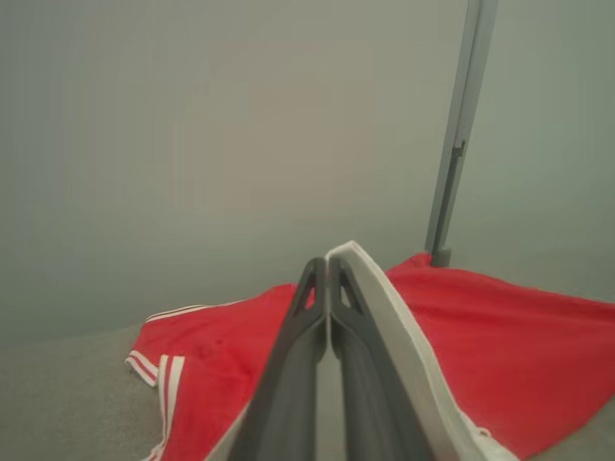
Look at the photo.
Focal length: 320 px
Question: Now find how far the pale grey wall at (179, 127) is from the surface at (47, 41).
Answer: 18.5cm

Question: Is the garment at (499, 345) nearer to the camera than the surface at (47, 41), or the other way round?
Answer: the garment at (499, 345)

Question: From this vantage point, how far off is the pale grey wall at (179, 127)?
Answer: 49.8cm

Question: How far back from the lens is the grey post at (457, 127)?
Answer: 65.5cm

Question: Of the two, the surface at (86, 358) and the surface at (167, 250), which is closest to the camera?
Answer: the surface at (86, 358)

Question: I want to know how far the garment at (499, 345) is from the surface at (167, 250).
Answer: 51.4cm

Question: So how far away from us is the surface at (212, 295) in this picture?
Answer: 63.3cm

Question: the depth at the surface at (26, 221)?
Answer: 48.8cm

